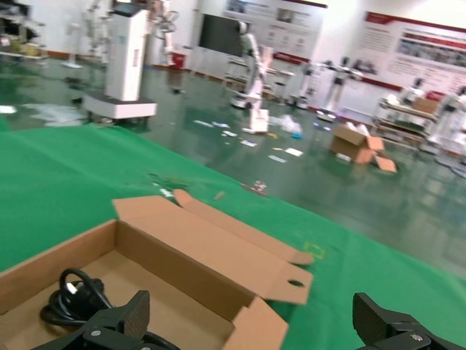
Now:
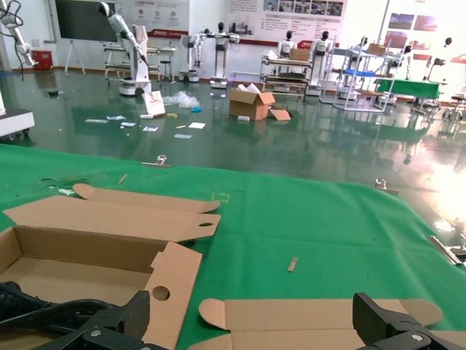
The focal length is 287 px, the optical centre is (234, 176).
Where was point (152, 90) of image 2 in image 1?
[261, 107]
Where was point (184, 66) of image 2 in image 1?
[296, 91]
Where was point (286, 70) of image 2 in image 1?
[404, 118]
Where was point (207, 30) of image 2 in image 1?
[329, 62]
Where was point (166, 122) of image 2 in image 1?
[264, 140]
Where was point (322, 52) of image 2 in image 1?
[453, 108]
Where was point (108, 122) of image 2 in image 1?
[213, 127]
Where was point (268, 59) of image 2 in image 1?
[386, 103]
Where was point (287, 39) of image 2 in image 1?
[415, 87]
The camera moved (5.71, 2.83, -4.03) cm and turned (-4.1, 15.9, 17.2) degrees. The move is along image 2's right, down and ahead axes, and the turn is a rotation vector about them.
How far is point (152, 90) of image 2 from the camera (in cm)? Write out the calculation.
Match in image 1: (261, 107)
Lens distortion: small
Corrected for the turn = (261, 107) rotated by (4.1, -15.9, -17.2) degrees = (156, 90)
Parallax in x = 156 - 152 = 4 px, too small to triangulate
Depth by eye: about 486.0 cm
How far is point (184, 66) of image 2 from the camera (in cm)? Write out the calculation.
Match in image 1: (296, 91)
Lens distortion: small
Corrected for the turn = (296, 91) rotated by (4.1, -15.9, -17.2) degrees = (186, 66)
Parallax in x = 186 - 184 = 2 px, too small to triangulate
Depth by eye: about 562.3 cm
